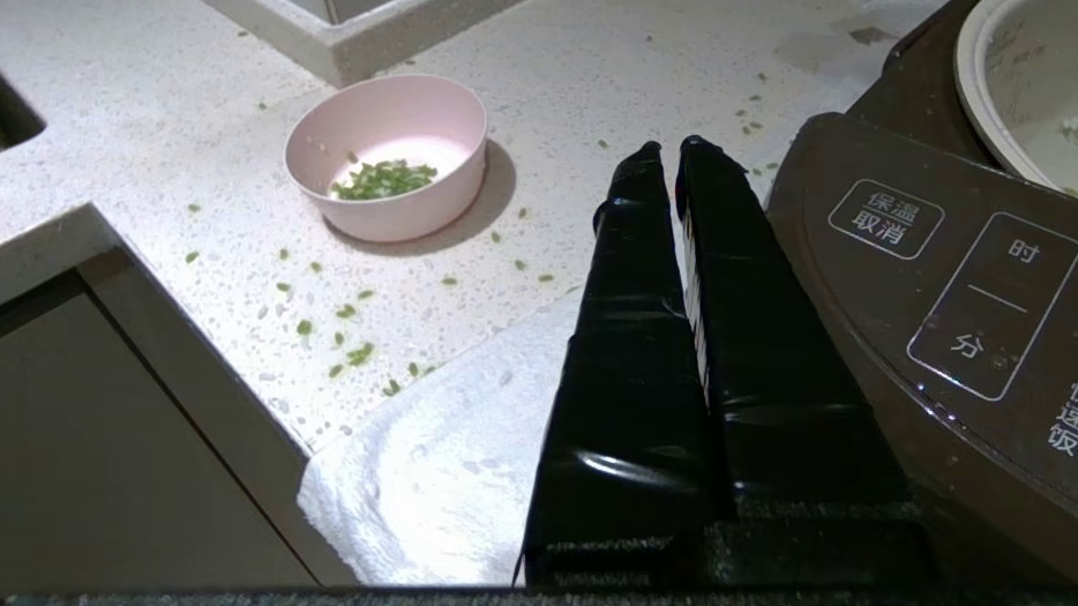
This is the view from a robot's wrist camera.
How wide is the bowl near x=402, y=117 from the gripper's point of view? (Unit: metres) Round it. 0.12m.
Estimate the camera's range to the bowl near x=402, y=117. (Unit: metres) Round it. 0.48m.
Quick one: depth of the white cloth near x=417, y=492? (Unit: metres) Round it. 0.32m.
